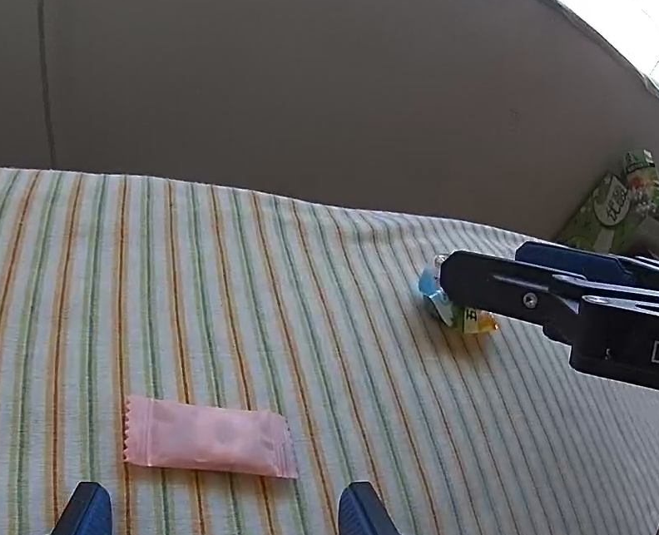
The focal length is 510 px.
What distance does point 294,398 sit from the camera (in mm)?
157

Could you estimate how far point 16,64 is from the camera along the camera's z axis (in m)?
0.42

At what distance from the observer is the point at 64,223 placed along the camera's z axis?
0.554ft

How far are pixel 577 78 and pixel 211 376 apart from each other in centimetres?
74.8

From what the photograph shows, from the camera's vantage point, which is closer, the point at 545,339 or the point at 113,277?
the point at 113,277

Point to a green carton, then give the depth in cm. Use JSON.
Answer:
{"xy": [620, 206], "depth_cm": 80.6}

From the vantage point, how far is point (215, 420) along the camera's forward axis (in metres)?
0.14

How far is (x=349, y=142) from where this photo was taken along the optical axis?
0.64m

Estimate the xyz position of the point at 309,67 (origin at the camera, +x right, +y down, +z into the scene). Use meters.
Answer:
(-0.014, -0.225, 0.547)

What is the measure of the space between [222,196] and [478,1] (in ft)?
1.67

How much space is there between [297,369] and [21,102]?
1.535ft

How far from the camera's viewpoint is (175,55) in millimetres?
483

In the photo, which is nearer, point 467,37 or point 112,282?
point 112,282

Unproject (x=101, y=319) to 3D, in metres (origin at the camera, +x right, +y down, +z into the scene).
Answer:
(-0.070, 0.015, 0.146)

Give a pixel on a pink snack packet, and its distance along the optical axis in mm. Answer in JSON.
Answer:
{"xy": [208, 440], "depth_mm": 130}

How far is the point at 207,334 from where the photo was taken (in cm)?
16.0

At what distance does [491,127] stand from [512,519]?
2.061ft

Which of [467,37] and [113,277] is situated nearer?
[113,277]

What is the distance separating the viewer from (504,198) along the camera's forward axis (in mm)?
801
